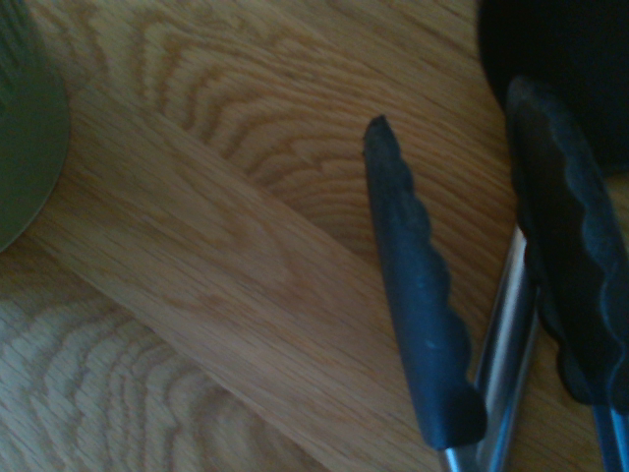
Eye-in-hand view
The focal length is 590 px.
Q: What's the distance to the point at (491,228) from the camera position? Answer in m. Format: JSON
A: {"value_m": 0.18}
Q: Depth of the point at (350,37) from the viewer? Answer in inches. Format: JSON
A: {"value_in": 8}
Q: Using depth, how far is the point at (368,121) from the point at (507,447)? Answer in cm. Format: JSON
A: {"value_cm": 10}
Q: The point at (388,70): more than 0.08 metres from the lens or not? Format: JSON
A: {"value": true}
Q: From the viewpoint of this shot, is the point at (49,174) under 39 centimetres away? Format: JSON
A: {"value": true}
